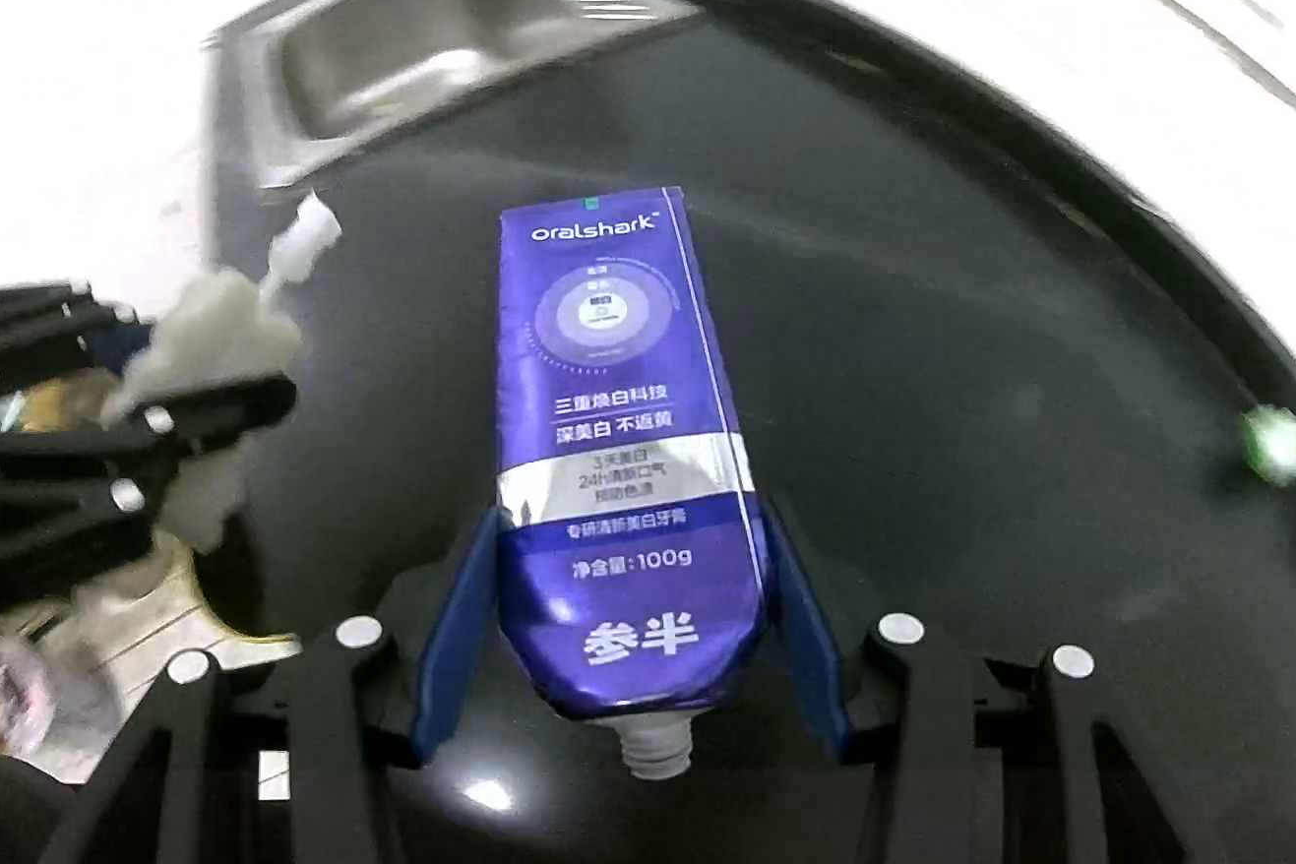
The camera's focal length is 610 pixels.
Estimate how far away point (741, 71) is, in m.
0.427
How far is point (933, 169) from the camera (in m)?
0.353
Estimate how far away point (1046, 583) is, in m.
0.210
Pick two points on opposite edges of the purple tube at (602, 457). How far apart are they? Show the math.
Physical size ≈ 4.9 cm
Endpoints: (500, 469), (742, 441)
Size in the image = √((742 - 500)² + (469 - 441)²) = 244 px
